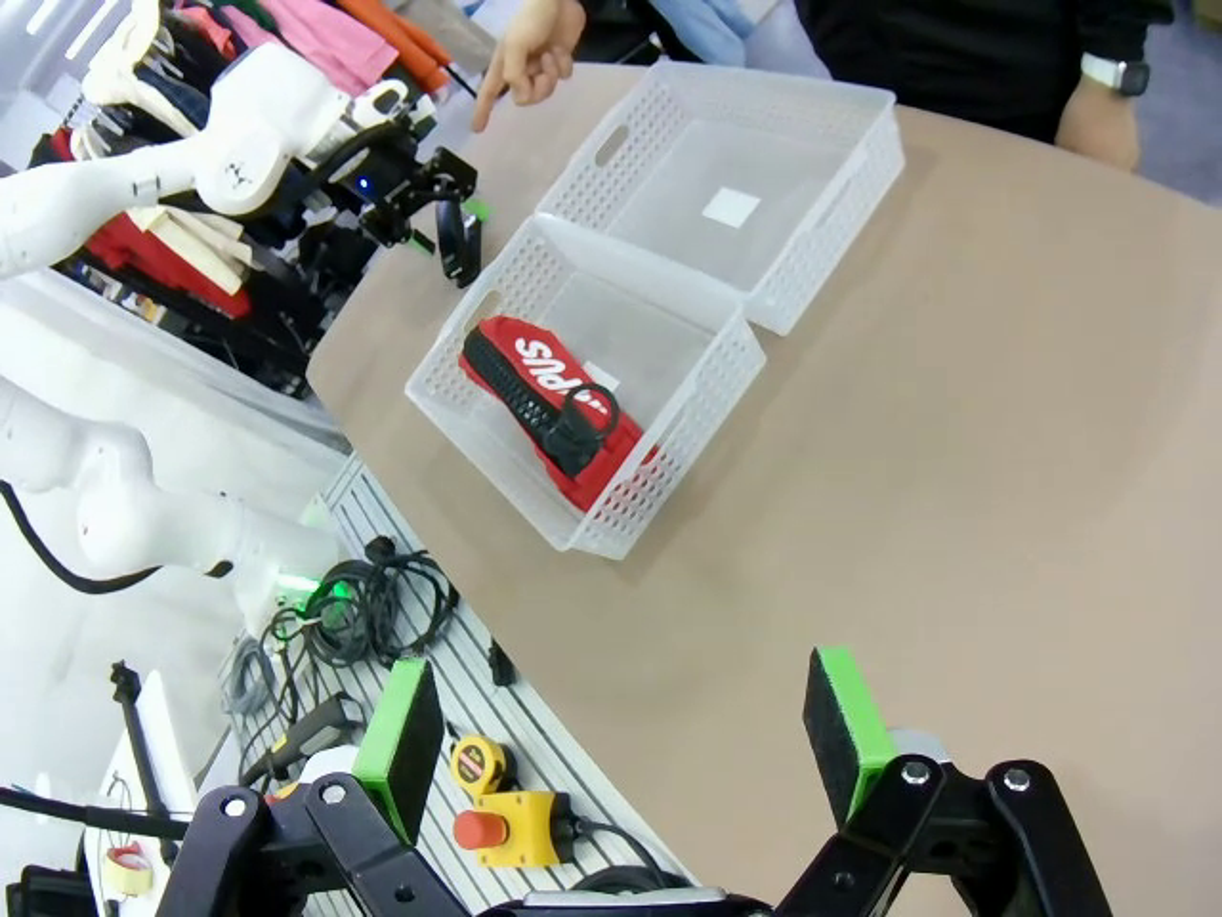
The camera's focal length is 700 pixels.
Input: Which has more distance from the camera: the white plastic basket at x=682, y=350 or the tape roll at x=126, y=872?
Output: The tape roll, I'd say.
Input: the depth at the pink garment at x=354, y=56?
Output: The camera is 147.7 cm from the pink garment at x=354, y=56.
